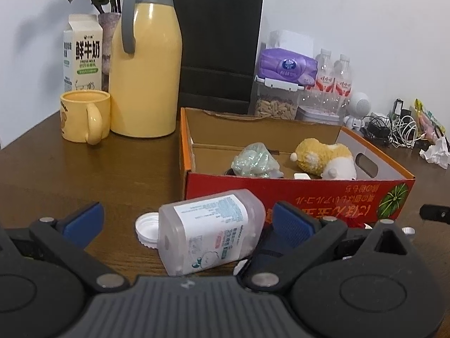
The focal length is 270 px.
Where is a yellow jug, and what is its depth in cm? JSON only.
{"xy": [146, 42], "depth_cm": 43.4}
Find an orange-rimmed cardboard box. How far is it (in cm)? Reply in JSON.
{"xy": [212, 138], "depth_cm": 47.8}
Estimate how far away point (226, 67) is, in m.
0.589
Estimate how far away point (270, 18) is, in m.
0.646
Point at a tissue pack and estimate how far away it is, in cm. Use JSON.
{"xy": [283, 65], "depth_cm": 55.6}
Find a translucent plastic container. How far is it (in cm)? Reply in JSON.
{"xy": [203, 233], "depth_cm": 18.9}
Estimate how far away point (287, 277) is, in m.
0.060
